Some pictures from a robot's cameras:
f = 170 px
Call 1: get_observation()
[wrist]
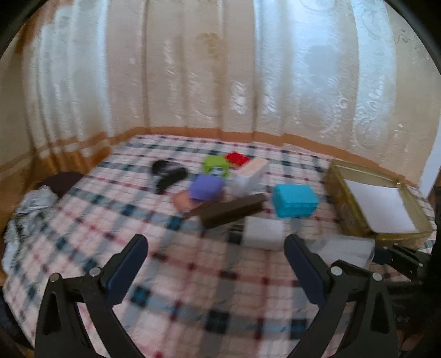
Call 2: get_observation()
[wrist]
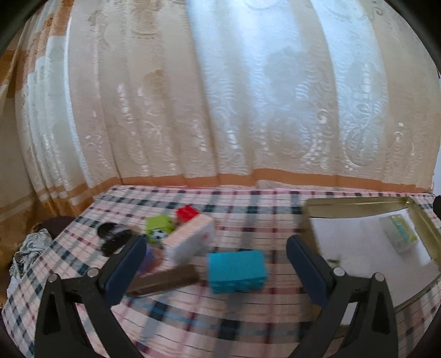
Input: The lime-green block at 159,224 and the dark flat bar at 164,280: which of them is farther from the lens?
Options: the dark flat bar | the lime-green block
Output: the lime-green block
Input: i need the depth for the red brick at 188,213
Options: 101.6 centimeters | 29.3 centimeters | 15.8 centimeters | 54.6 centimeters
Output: 29.3 centimeters
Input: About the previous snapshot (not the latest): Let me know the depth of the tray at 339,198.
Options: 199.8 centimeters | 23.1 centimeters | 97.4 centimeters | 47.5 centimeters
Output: 23.1 centimeters
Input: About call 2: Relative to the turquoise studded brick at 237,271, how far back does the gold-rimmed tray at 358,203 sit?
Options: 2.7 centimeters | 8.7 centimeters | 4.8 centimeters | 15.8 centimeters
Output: 4.8 centimeters
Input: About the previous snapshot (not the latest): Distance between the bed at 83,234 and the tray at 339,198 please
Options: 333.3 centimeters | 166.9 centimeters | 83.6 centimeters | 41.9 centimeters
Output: 41.9 centimeters
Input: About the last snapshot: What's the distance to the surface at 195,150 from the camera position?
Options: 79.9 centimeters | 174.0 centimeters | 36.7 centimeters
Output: 36.7 centimeters
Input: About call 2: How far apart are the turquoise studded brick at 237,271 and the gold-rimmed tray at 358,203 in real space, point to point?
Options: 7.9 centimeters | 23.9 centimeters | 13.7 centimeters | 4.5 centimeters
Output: 23.9 centimeters
